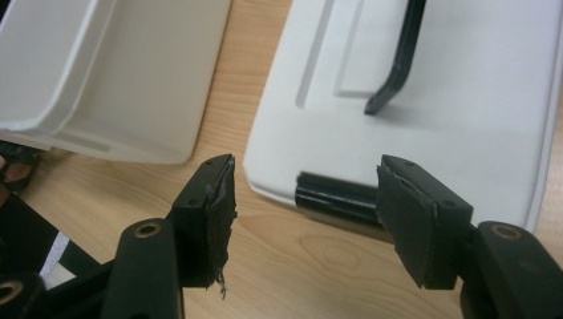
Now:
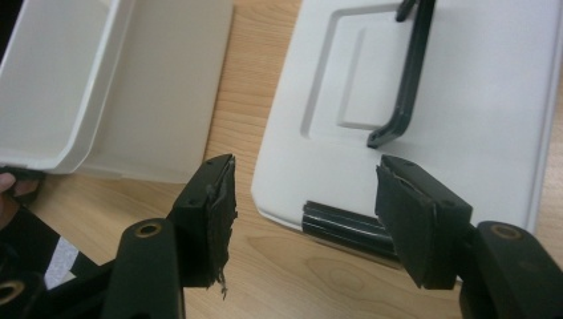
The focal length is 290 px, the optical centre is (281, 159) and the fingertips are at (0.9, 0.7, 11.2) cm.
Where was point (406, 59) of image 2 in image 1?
[405, 12]
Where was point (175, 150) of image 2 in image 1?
[169, 125]
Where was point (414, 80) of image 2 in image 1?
[414, 30]
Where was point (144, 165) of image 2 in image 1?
[135, 137]
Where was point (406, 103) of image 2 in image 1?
[405, 54]
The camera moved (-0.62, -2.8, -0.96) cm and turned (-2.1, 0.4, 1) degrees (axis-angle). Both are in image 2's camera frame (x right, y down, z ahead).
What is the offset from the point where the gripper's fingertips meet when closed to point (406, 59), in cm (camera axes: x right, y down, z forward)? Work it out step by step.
Same point in image 1: (405, 12)
Lens distortion: small
With the camera's turn undone = (405, 12) rotated by (2.1, -0.4, -1) degrees = (402, -3)
Parallax in y = -3 − 59 = -62 px
Pixels from centre = -3 − 159 = -162 px
Depth = (focal length × move down − pixels from centre × move ahead) ÷ parallax = (290 × (-2.8) − (-162) × (-0.96)) ÷ (-62) = (-812 − 155.52) ÷ (-62) = -967.52 ÷ (-62) = 15.6 cm
Right of the camera = (x − centre x) × depth ÷ focal length = (406 − 281) × 15.6 ÷ 290 = 6.7 cm
Down from the camera = (y − centre y) × depth ÷ focal length = (59 − 159) × 15.6 ÷ 290 = -5.4 cm
From the fingertips = (right, down, depth) − fingertips = (6.7, -5.4, 15.6) − (0.9, 0.7, 11.2) = (5.8, -6.1, 4.4) cm
Would the fingertips close on that exact spot? no
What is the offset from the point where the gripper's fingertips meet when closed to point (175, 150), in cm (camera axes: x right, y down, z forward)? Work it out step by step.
Same point in image 1: (169, 125)
Lens distortion: small
With the camera's turn undone = (169, 125) rotated by (2.1, -0.4, -1) degrees = (165, 116)
Parallax in y = 116 − 150 = -34 px
Pixels from centre = 116 − 159 = -43 px
Depth = (focal length × move down − pixels from centre × move ahead) ÷ parallax = (290 × (-2.8) − (-43) × (-0.96)) ÷ (-34) = (-812 − 41.28) ÷ (-34) = -853.28 ÷ (-34) = 25.1 cm
Right of the camera = (x − centre x) × depth ÷ focal length = (175 − 281) × 25.1 ÷ 290 = -9.2 cm
Down from the camera = (y − centre y) × depth ÷ focal length = (150 − 159) × 25.1 ÷ 290 = -0.8 cm
From the fingertips = (right, down, depth) − fingertips = (-9.2, -0.8, 25.1) − (0.9, 0.7, 11.2) = (-10.1, -1.5, 13.9) cm
Would the fingertips close on that exact spot? no
